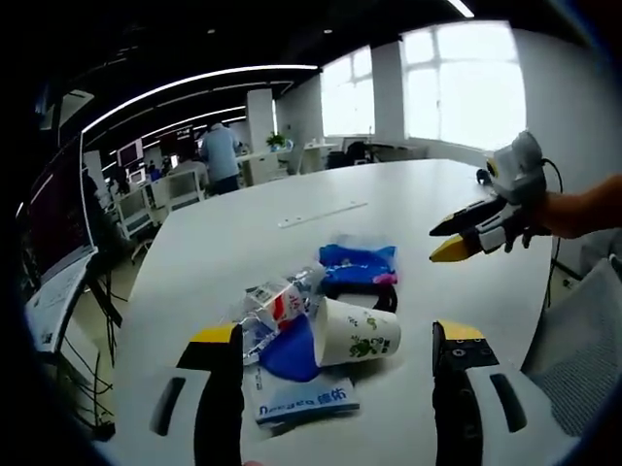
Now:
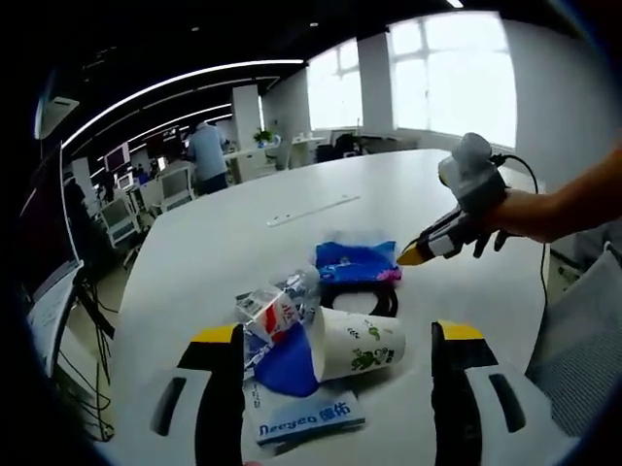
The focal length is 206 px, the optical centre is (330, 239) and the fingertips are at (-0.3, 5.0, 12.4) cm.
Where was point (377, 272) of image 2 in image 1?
[375, 275]
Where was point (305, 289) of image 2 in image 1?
[311, 285]
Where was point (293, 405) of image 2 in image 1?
[294, 388]
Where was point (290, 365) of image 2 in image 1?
[293, 352]
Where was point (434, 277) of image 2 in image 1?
[435, 280]
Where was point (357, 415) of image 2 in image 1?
[352, 400]
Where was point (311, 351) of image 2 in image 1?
[314, 341]
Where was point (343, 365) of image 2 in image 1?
[342, 351]
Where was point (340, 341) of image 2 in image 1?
[340, 328]
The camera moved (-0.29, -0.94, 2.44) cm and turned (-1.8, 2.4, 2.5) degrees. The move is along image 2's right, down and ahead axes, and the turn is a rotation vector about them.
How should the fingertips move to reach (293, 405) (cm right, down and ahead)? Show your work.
Match in image 1: (294, 388)
Lens distortion: too large to triangulate
Depth ≈ 15.3 cm
Right of the camera ≈ -3.7 cm
Down from the camera ≈ 16.5 cm
From the fingertips = (right, down, depth) - fingertips = (-3.7, 16.5, 15.3) - (-0.3, 5.0, 12.4) = (-3.4, 11.5, 2.9) cm
If I closed now, would that point be between the fingertips? no
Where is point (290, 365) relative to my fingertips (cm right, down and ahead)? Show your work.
Match in image 1: (293, 352)
Lens distortion: too large to triangulate
Depth ≈ 19.2 cm
Right of the camera ≈ -4.5 cm
Down from the camera ≈ 13.9 cm
From the fingertips = (right, down, depth) - fingertips = (-4.5, 13.9, 19.2) - (-0.3, 5.0, 12.4) = (-4.2, 8.9, 6.8) cm
If I closed now, would that point be between the fingertips? no
